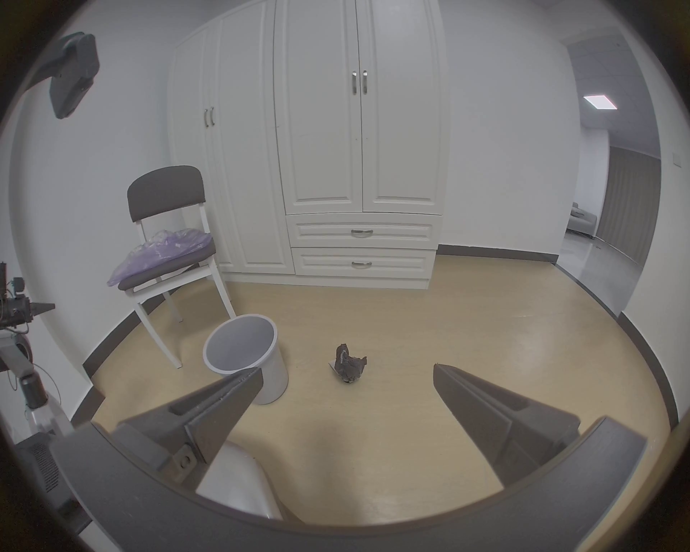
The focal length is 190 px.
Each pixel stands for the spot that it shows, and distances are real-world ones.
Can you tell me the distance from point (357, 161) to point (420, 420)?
1018 mm

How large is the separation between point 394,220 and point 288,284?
75.5cm

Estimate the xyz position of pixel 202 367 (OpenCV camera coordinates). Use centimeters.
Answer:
(-60.6, 38.5, 61.7)

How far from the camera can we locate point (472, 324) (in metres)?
0.793

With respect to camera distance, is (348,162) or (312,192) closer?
(348,162)

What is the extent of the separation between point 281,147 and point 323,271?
0.692m

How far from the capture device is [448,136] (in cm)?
63.6

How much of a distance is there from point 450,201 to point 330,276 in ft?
3.602

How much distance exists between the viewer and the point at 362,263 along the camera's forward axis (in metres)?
1.017

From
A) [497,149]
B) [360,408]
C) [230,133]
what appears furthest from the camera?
[497,149]

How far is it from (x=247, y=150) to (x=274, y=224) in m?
0.417

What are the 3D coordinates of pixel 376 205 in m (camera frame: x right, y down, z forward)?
(0.149, -0.340, 0.850)

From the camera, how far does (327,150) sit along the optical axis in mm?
746

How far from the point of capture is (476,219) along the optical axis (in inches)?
51.38

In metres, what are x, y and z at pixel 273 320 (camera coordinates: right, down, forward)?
(-0.361, 0.219, 0.890)

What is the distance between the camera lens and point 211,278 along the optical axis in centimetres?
124.8

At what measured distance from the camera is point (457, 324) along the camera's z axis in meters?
0.804

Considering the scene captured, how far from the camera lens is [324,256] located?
3.362ft

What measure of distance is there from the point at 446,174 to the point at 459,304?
2.205ft

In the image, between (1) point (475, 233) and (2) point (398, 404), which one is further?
(1) point (475, 233)

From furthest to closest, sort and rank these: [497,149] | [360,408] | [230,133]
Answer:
[497,149] → [230,133] → [360,408]

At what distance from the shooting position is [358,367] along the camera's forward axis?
1.668 ft

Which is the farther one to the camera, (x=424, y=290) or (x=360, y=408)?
(x=424, y=290)
